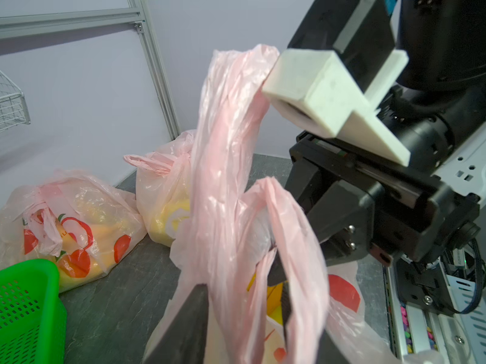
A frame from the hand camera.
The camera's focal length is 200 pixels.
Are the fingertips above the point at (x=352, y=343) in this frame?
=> Yes.
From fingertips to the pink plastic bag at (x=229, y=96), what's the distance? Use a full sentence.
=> Distance from the claw tips to the pink plastic bag at (x=229, y=96) is estimated at 8.6 cm.
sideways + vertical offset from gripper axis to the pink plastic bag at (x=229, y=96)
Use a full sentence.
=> In the gripper frame, pointing the fingers straight at the pink plastic bag at (x=229, y=96) calls for a shift of 0.5 cm to the left and 7.8 cm up.
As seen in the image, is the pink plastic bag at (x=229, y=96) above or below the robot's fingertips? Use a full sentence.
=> In the image, the pink plastic bag at (x=229, y=96) is above the robot's fingertips.
